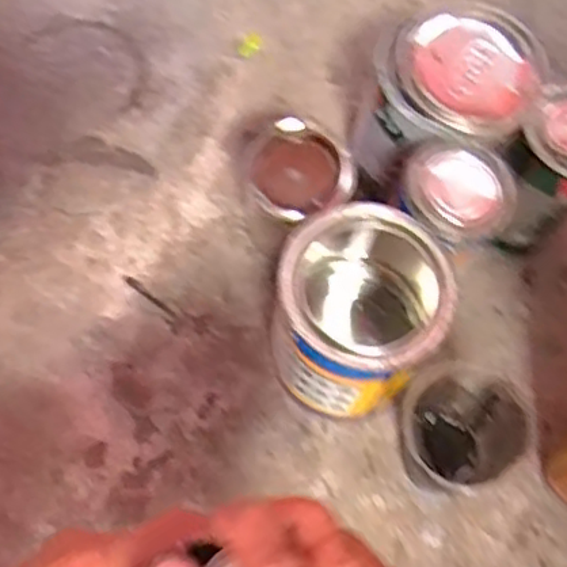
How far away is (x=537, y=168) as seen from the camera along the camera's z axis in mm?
507

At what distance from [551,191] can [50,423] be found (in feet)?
1.272

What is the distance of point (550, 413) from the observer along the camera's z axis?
0.564 meters

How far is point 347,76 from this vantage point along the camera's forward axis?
0.657 m

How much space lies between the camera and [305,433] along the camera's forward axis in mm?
544

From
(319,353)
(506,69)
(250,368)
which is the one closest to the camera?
(319,353)

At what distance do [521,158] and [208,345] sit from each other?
0.866 feet

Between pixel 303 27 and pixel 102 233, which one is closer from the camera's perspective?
pixel 102 233

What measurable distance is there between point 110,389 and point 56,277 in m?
0.099

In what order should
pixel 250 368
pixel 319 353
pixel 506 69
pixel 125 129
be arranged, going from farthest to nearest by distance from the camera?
pixel 125 129 > pixel 250 368 > pixel 506 69 > pixel 319 353

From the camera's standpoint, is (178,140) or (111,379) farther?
(178,140)

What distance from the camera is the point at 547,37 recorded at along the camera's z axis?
2.143 feet

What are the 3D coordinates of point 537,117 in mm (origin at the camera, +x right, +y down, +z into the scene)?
(169, -111, 502)

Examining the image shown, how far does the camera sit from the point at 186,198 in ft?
2.056

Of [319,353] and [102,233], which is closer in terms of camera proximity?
[319,353]

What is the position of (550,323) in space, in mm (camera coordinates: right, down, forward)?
(205, 31, 587)

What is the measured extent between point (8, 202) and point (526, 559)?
462mm

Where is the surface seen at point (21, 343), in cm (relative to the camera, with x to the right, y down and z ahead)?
(-19.4, 4.4, 56.8)

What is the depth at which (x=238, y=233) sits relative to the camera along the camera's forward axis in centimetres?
60.3

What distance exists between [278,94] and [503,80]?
216 mm

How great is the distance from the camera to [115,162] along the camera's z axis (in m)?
0.628

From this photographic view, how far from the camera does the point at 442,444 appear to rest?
53.0 centimetres

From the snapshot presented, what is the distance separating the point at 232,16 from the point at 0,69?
0.204 m
